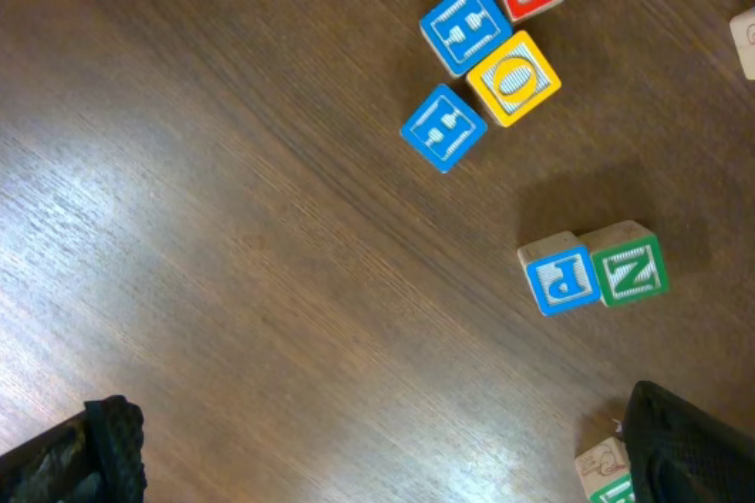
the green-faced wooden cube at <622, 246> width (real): 1.2in.
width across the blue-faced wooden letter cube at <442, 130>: 1.1in.
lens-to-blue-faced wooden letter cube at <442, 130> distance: 8.5in.
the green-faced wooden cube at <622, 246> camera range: 8.6in.
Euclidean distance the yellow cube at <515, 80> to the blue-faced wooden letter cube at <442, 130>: 1.5in.
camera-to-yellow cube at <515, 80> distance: 8.0in.
